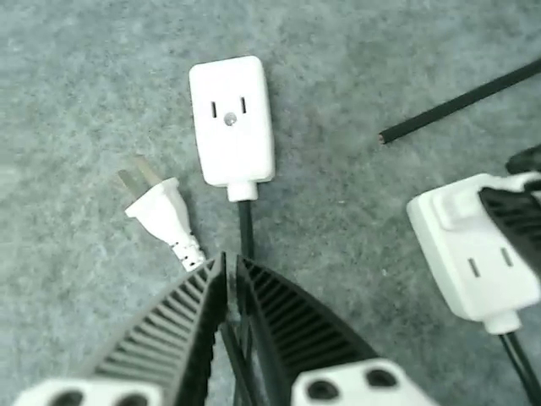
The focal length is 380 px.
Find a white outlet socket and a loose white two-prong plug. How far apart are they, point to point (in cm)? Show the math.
White outlet socket: pixel (230, 118), depth: about 14.2 cm
Loose white two-prong plug: pixel (161, 207), depth: about 14.5 cm
Offset across the image: about 4.2 cm
Depth offset = 14.5 - 14.2 = 0.3 cm
Straight-line distance = sqrt(offset across the image^2 + depth offset^2) = sqrt(4.2^2 + 0.3^2) = 4.2 cm
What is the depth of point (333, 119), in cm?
15.5
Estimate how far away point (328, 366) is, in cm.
7.9
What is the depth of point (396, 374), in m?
0.07
